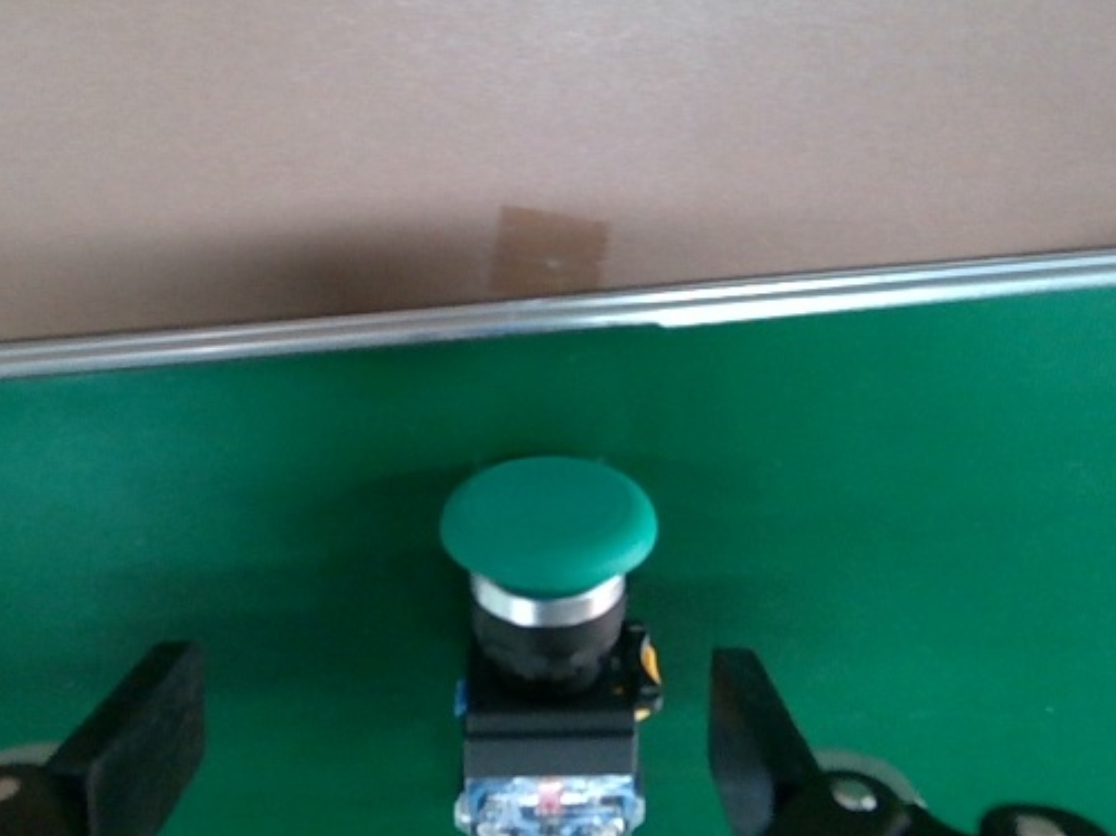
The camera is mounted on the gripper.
[INFO] width of the green button (millimeters): 39
